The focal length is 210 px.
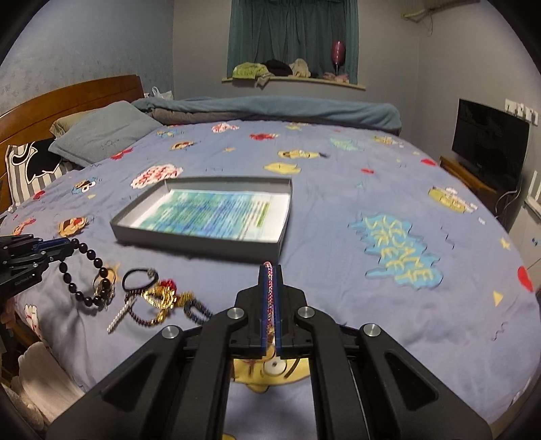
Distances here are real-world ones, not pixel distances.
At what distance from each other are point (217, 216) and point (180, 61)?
2.636 metres

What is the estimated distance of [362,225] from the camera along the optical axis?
31.6 cm

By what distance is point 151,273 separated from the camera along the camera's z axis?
0.239 m

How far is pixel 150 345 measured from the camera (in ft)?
0.178

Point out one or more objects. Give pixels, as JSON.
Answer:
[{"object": "TV", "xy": [486, 146]}, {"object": "thin pink braided cord bracelet", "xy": [268, 297]}]

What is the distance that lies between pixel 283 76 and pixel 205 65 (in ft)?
3.094

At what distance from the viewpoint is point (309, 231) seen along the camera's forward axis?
30.7 cm

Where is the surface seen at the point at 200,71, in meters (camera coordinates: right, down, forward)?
(-0.806, -1.790, 1.911)

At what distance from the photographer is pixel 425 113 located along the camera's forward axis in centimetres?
152.1

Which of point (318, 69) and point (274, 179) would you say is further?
point (318, 69)

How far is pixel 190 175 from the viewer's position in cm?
51.6

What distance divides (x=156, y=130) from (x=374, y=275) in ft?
4.351

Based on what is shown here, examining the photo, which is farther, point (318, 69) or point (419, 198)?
point (318, 69)

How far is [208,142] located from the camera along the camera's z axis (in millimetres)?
793

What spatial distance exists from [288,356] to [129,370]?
0.056 meters

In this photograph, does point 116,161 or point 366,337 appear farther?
point 116,161

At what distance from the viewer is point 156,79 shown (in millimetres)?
1631

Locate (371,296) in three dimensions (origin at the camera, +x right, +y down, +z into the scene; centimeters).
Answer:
(11.9, 8.6, 20.8)
